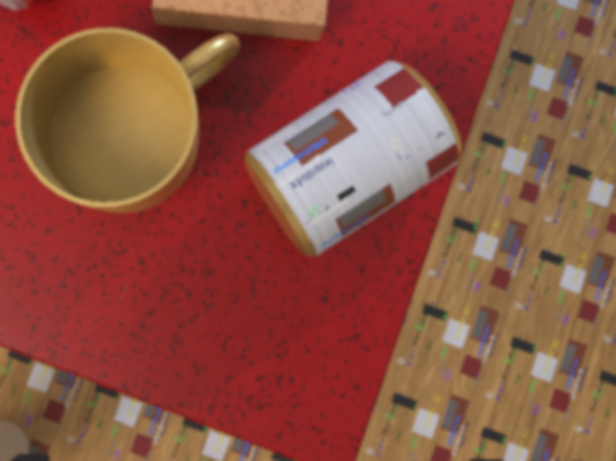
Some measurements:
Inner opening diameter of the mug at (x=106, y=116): 3.7 inches
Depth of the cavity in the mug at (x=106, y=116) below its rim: 3.0 inches
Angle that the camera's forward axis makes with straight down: 6°
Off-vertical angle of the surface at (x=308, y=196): 81°
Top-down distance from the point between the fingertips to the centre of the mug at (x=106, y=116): 5.2 inches
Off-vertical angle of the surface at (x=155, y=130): 90°
